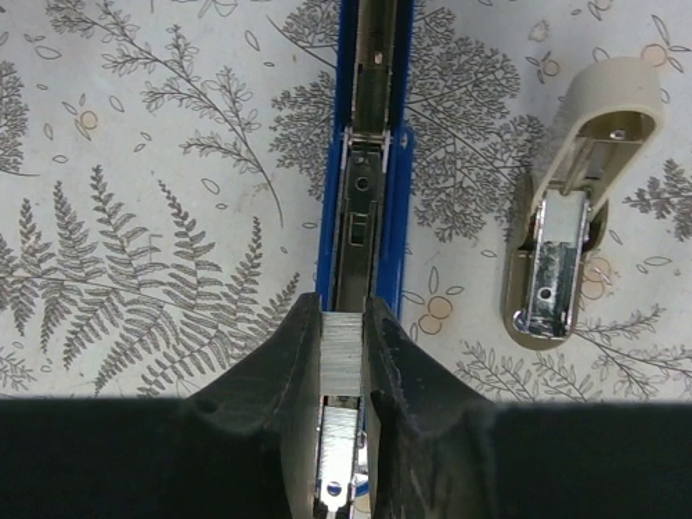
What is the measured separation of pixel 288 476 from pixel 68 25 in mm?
219

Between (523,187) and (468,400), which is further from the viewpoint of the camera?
(523,187)

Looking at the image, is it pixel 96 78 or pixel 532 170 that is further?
pixel 96 78

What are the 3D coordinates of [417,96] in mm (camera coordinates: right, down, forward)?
(27, -62, 203)

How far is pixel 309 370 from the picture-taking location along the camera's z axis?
9.8 cm

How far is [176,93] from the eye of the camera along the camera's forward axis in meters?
0.21

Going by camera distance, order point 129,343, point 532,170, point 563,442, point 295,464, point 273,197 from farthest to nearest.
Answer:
point 129,343 > point 273,197 > point 532,170 > point 295,464 > point 563,442

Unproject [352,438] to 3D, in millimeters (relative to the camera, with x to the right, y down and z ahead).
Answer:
(2, 62, 189)

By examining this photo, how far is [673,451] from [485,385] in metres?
0.20

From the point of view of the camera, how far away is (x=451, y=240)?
0.21m

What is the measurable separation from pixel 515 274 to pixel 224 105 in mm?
130

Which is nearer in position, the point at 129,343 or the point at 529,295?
the point at 529,295

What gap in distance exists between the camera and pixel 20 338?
244mm

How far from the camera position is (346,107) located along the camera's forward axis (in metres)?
0.18

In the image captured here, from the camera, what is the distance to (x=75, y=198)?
228 mm

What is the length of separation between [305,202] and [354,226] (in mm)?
39

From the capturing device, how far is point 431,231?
21.1cm

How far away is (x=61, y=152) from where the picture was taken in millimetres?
225

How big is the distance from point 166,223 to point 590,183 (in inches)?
6.35

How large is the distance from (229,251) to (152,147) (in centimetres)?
5.3

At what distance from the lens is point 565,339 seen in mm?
196

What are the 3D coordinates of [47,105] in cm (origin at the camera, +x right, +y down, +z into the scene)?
(-12.5, -6.4, 22.2)

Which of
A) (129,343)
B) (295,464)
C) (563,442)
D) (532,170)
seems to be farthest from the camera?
(129,343)
